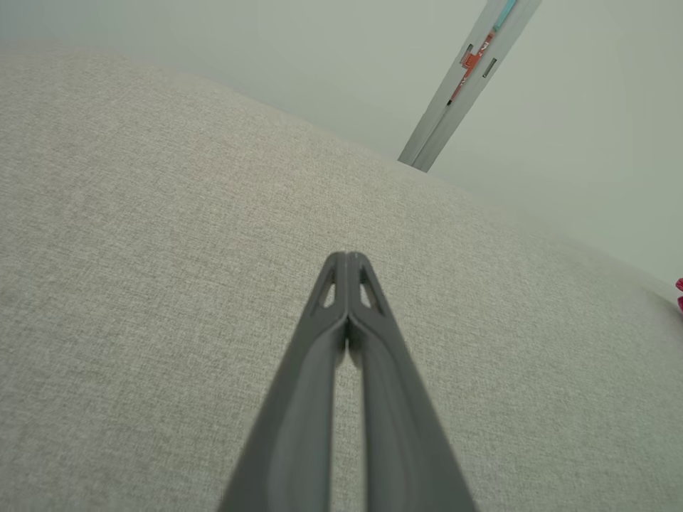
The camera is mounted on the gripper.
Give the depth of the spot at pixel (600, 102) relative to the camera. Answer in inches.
25.5 inches

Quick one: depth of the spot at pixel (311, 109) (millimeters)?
697 millimeters

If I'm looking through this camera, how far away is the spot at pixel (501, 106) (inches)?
26.3 inches

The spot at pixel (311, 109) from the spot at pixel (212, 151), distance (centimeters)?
47.0 centimeters

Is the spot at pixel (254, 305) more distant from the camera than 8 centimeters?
yes

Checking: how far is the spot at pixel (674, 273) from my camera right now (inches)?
35.3 inches

